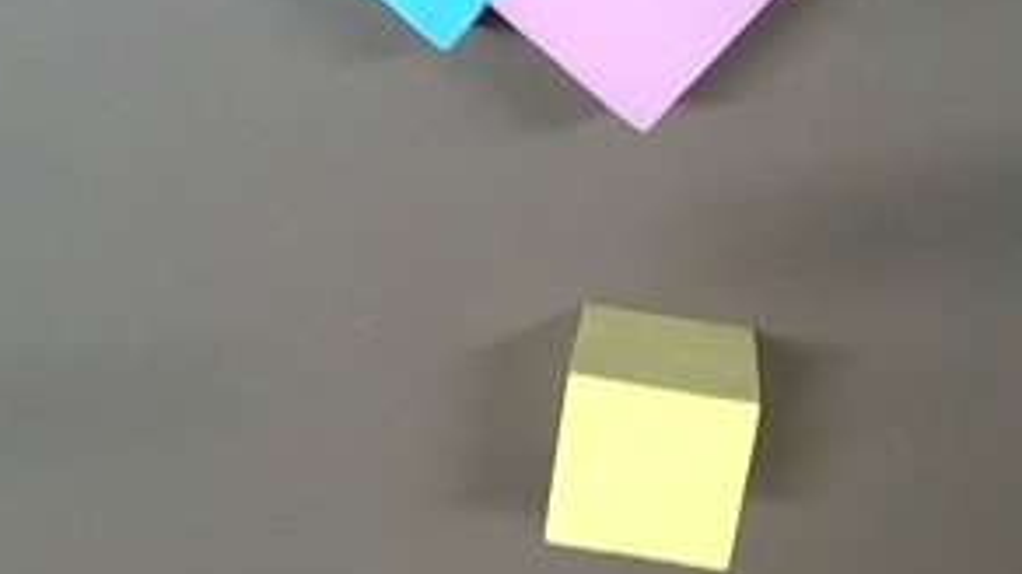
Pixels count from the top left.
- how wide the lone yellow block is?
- Around 6.2 cm across.
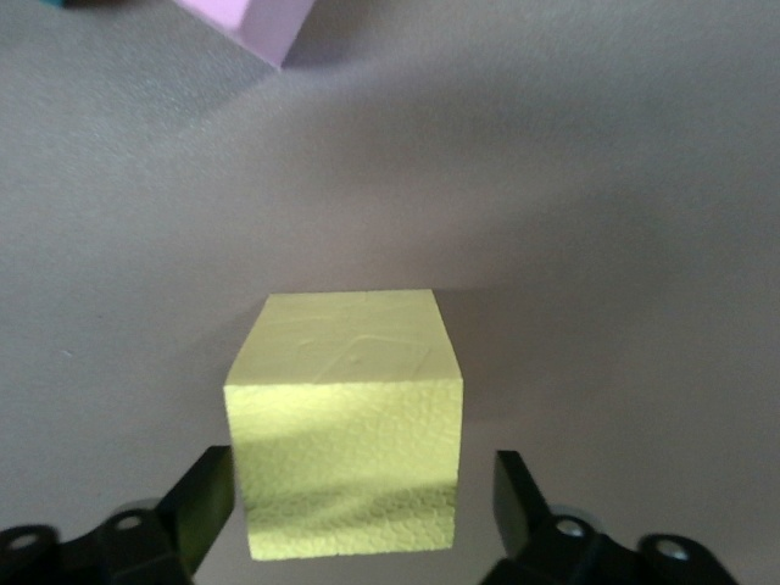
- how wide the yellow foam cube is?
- Around 5.8 cm across.
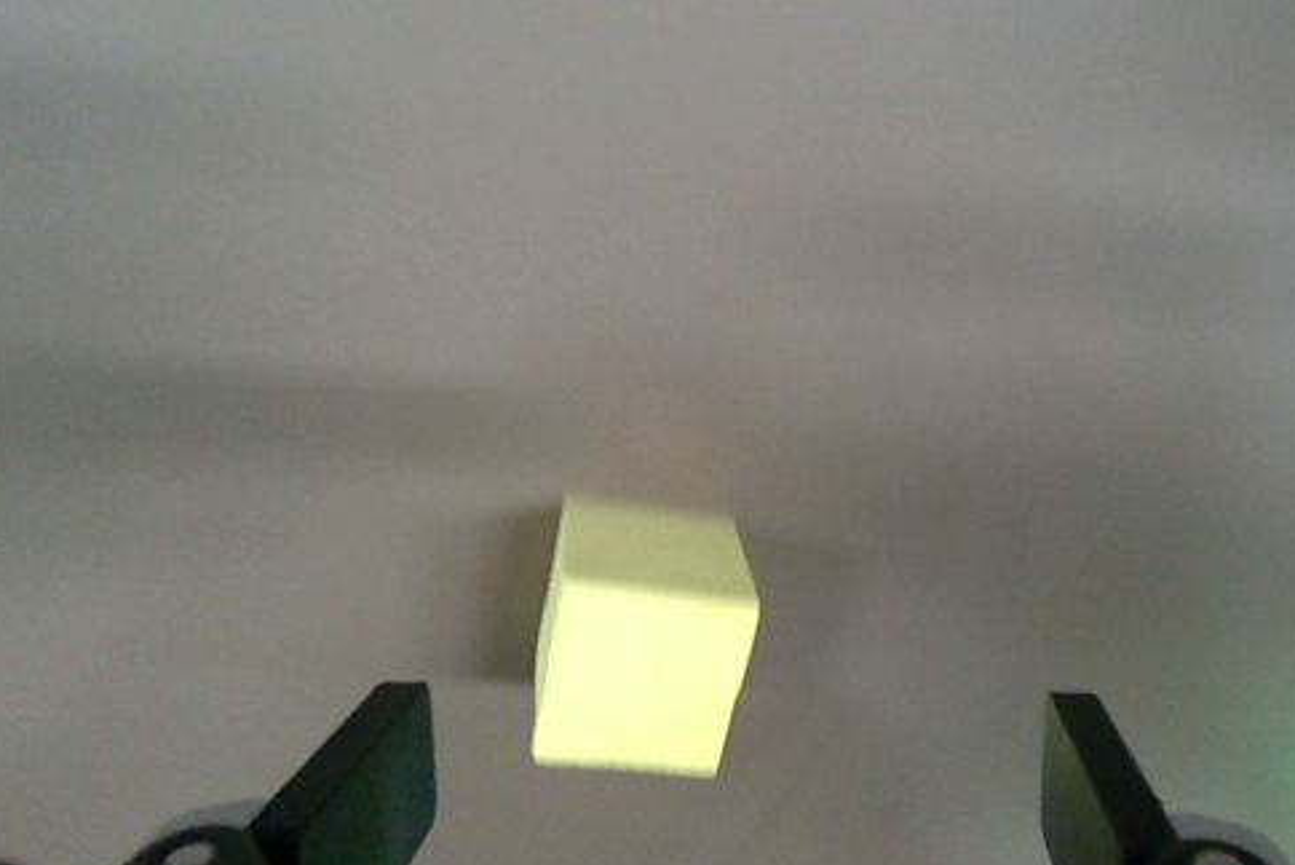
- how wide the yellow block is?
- Around 6.3 cm across.
